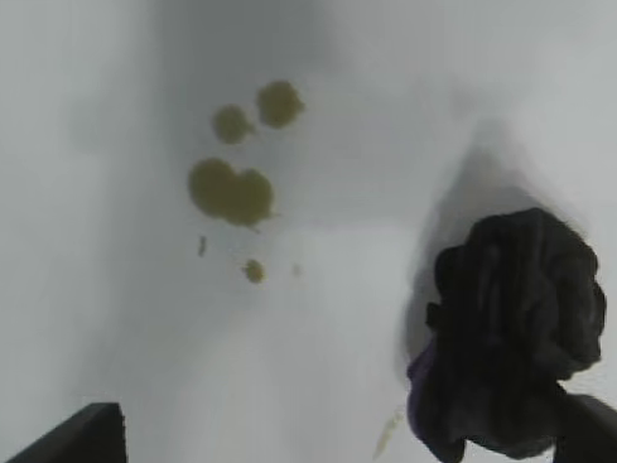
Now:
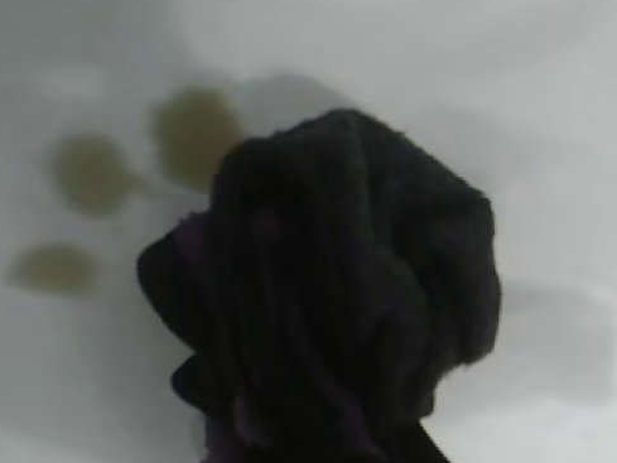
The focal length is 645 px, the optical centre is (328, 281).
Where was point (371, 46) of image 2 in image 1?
[360, 59]
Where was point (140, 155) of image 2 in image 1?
[257, 120]
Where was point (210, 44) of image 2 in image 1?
[286, 65]
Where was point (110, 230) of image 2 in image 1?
[245, 157]
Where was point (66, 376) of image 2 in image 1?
[226, 230]
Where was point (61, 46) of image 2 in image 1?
[223, 71]
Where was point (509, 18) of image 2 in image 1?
[426, 39]
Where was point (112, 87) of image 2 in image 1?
[245, 88]
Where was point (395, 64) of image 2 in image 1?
[372, 67]
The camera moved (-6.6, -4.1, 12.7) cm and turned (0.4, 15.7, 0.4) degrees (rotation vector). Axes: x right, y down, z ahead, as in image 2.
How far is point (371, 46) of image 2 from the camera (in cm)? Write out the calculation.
Same point in image 1: (360, 59)
Lens distortion: small
Without the rotation = (360, 59) rotated by (-0.4, -15.7, -0.4) degrees = (179, 59)
Disparity in x = 179 - 371 = -192 px
Pixels from centre = 179 - 328 = -149 px
Depth = (focal length * move right - pixels from centre * move ahead) / disparity = (645 * (-6.6) - (-149) * 12.7) / (-192) = (-4257 - (-1892.3)) / (-192) = -2364.7 / (-192) = 12.3 cm
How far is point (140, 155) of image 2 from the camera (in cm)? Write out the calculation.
Same point in image 1: (257, 120)
Lens distortion: small
Without the rotation = (257, 120) rotated by (-0.4, -15.7, -0.4) degrees = (67, 115)
Disparity in x = 67 - 140 = -73 px
Pixels from centre = 67 - 328 = -261 px
Depth = (focal length * move right - pixels from centre * move ahead) / disparity = (645 * (-6.6) - (-261) * 12.7) / (-73) = (-4257 - (-3314.7)) / (-73) = -942.3 / (-73) = 12.9 cm
